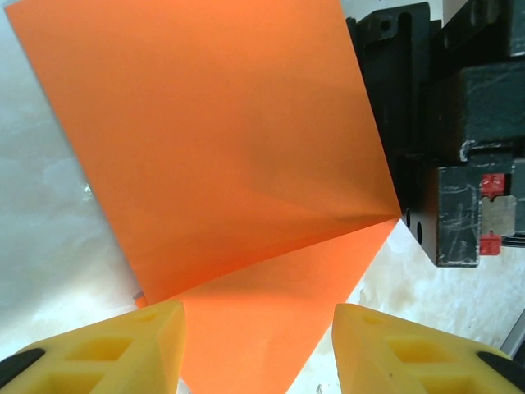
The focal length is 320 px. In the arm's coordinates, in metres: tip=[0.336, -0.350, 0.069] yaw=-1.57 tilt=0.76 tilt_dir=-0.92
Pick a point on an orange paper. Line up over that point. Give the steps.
Orange paper: at (216, 118)
Spot straight below the gripper: (230, 302)
Gap right in the image: about -0.008 m
Gap up in the image: about 0.058 m
Image right, in the arm's axes = (cos(yaw), sin(yaw)) = (cos(-1.57), sin(-1.57)) = (0.001, -1.000)
Image up, in the arm's axes = (-sin(yaw), cos(yaw)) = (1.000, 0.001)
Move = gap right * image right + gap up * image up = -0.008 * (0.001, -1.000) + 0.058 * (1.000, 0.001) = (0.058, 0.008) m
Target = tip + move = (0.336, -0.350) + (0.058, 0.008) = (0.394, -0.342) m
Length of the move = sqrt(0.058^2 + 0.008^2) = 0.059 m
Lined up before the move (within 0.02 m)? 0.059 >= 0.02, so no
